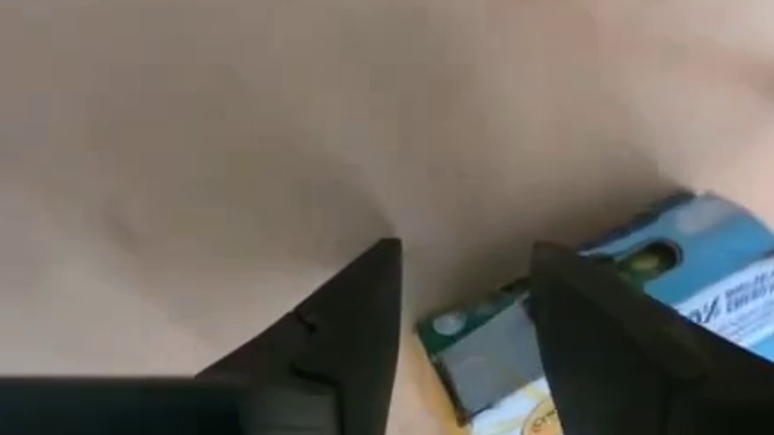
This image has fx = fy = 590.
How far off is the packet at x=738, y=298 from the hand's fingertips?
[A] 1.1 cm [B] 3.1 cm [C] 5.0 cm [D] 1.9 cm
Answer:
C
